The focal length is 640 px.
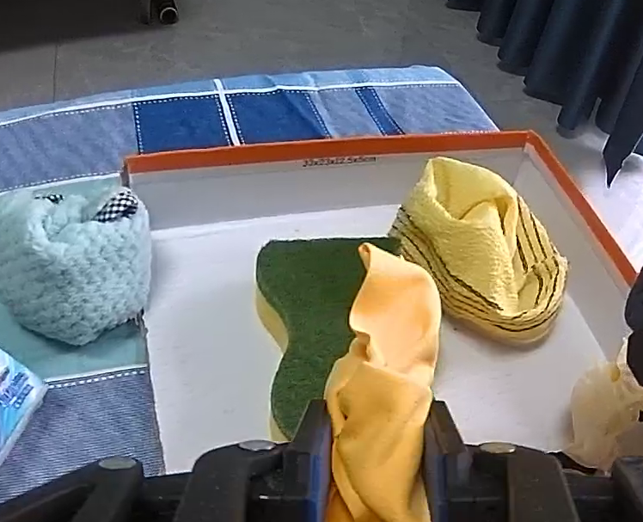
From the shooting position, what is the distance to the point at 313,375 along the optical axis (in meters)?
0.253

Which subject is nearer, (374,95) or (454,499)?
(454,499)

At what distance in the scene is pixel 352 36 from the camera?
1319 mm

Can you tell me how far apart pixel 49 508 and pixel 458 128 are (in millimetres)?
397

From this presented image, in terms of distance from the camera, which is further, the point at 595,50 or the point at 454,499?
the point at 595,50

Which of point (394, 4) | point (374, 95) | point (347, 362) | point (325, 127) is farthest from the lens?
point (394, 4)

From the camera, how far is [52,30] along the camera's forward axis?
1225 millimetres

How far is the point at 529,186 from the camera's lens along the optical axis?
14.30 inches

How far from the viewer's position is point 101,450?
0.254 m

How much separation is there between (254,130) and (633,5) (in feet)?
2.803

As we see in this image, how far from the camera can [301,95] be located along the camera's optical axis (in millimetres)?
442

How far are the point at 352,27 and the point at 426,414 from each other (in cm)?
133.4

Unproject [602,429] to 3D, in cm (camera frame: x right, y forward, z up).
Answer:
(11.4, 23.9, -6.9)

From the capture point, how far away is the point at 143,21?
1.271 m

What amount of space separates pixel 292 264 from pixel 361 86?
0.220m

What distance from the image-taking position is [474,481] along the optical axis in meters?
0.099

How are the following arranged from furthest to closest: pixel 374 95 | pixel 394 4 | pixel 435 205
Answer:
pixel 394 4
pixel 374 95
pixel 435 205

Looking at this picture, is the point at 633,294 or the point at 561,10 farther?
the point at 561,10

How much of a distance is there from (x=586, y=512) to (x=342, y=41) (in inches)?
51.57

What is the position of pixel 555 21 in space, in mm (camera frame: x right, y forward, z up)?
(440, 1111, 461)

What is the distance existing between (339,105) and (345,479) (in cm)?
35.1

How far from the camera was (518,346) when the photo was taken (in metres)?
0.310

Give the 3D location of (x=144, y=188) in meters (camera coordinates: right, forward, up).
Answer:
(-0.089, 0.316, 0.036)
